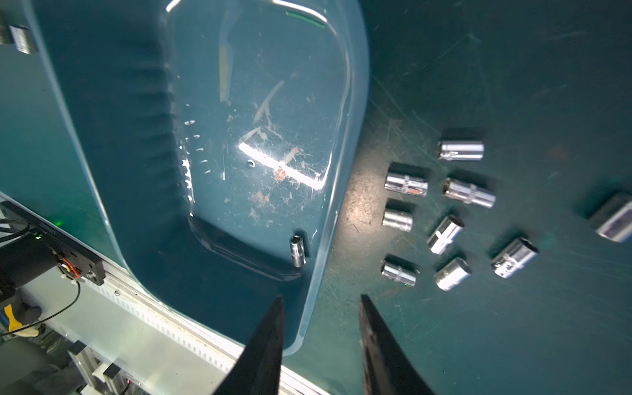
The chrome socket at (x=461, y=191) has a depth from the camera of 13.4 centimetres.
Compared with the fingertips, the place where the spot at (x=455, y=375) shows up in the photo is lower.
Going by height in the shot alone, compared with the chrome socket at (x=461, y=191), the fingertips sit lower.
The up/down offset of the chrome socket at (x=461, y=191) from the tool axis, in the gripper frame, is 2.8 centimetres up.
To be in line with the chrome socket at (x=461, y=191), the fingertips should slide 8.8 centimetres to the right.
